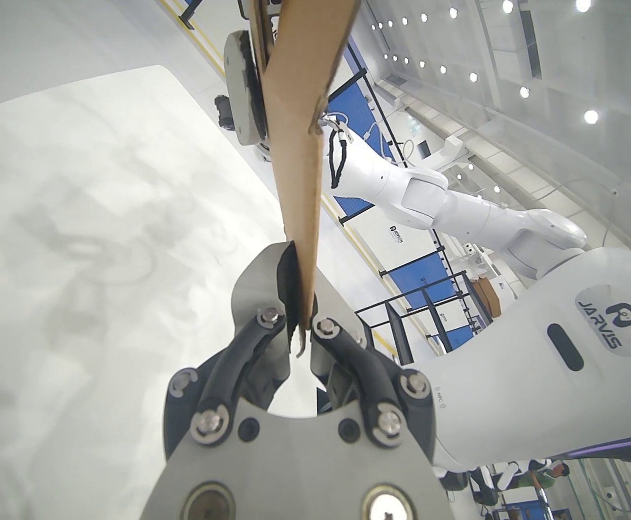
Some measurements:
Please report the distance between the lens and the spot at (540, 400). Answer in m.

0.308 metres or so.

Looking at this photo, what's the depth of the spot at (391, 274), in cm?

Close to 397.7 centimetres.

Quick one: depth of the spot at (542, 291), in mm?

I'd say 359 millimetres.

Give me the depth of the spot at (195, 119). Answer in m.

Its depth is about 0.488 metres.

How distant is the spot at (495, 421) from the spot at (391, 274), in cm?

Close to 381.2 centimetres.

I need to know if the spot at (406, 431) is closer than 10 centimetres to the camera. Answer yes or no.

Yes

